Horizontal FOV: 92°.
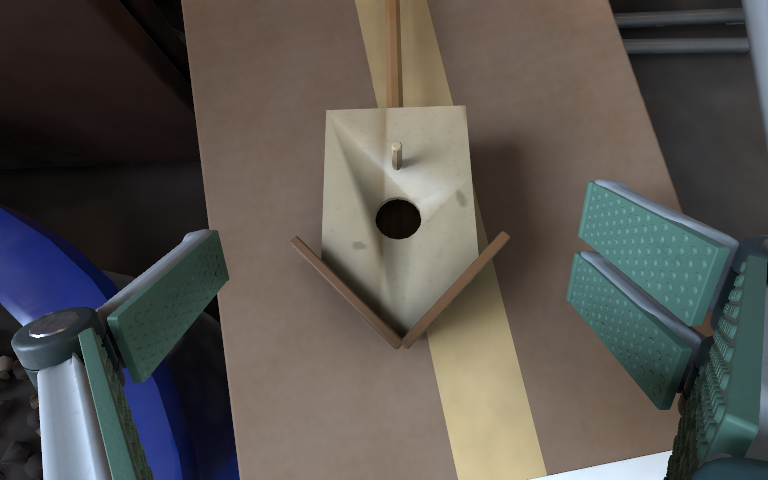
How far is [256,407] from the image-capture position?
21.6 centimetres

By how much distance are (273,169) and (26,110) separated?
45.8 cm

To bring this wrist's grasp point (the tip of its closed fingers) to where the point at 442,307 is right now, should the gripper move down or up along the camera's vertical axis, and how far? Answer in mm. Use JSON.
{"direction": "down", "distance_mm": 21}

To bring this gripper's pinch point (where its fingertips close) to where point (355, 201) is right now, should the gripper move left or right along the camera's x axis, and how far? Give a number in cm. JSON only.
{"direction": "left", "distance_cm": 1.9}

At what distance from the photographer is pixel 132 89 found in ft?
1.428

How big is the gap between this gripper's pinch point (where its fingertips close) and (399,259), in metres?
0.022

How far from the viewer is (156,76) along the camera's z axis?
0.415 meters

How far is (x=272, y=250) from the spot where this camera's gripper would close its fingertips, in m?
0.094

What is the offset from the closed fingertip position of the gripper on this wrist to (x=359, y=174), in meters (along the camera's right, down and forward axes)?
(-0.017, -0.033, -0.010)

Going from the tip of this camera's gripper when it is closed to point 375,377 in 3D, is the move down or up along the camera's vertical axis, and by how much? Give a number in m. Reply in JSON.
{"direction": "down", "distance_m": 0.075}

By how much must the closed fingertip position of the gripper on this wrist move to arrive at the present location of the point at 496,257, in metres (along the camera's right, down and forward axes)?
(0.061, 0.006, 0.050)

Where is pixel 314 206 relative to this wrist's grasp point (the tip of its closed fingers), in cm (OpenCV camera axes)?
(-5.0, -2.5, 6.0)

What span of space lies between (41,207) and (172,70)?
39.9 cm

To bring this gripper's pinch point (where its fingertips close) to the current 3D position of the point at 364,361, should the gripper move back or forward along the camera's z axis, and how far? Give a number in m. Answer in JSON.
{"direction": "forward", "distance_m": 0.043}

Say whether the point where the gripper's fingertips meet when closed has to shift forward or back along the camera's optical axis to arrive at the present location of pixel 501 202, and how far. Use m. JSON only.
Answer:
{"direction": "forward", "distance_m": 0.056}

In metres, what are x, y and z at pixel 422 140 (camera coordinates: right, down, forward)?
(0.017, -0.045, 0.169)

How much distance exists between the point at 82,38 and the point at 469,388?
0.462m

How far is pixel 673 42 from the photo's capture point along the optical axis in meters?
0.613

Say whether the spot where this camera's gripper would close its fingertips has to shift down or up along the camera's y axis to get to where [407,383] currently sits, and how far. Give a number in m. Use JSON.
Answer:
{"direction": "down", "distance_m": 0.078}

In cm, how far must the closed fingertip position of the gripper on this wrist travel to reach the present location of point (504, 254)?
8.4
